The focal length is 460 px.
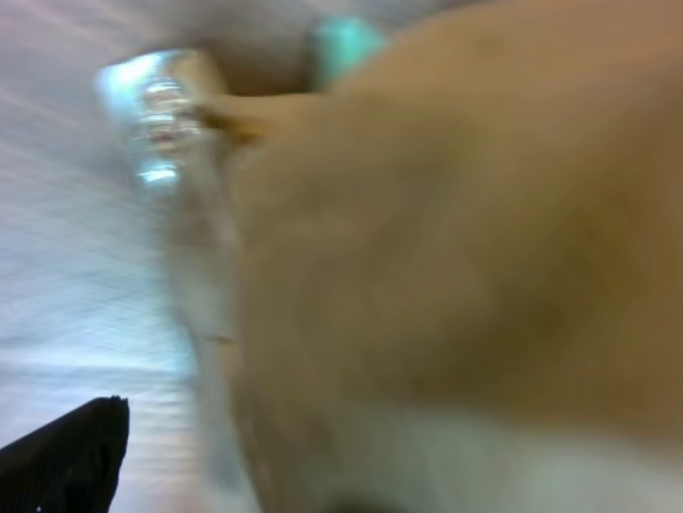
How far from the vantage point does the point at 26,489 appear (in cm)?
6.8

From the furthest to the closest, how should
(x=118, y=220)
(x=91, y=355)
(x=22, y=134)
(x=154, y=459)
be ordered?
(x=154, y=459), (x=91, y=355), (x=118, y=220), (x=22, y=134)

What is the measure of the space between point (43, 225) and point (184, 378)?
88 millimetres

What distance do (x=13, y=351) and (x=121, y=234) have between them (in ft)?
0.223

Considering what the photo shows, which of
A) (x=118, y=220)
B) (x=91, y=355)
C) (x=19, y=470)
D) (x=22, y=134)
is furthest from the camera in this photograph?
(x=91, y=355)

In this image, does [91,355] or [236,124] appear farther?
[91,355]

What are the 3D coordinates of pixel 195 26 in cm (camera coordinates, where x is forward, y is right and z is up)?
(14.9, -4.7, 7.4)

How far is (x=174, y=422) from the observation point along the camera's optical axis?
22.3cm

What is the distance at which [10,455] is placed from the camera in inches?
2.72

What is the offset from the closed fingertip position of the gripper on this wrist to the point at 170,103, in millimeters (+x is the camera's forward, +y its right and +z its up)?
(57, -58, 85)

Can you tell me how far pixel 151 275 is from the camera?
0.185m

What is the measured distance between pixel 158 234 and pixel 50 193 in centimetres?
3.8

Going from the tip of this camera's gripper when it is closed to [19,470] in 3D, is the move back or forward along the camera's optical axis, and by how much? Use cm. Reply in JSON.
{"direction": "back", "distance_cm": 2.8}

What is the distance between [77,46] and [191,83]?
35 mm

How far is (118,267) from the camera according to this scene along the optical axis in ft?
0.591

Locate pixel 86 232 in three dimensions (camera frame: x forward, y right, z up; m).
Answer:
(0.171, -0.094, 0.009)

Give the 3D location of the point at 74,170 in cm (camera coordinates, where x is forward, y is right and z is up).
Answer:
(16.1, -9.2, 3.0)

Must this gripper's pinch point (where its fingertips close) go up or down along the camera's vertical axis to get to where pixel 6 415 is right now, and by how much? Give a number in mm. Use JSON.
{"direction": "down", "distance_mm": 33}

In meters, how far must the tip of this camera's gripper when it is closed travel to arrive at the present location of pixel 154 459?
0.178

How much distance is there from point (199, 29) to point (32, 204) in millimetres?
84

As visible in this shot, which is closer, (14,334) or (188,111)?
(188,111)

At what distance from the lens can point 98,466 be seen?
87 millimetres

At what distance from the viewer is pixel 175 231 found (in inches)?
6.92

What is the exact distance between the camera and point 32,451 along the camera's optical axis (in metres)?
0.070

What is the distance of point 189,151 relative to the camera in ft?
0.525

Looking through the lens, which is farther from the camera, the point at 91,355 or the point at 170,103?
the point at 91,355

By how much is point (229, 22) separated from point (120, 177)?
2.60 inches
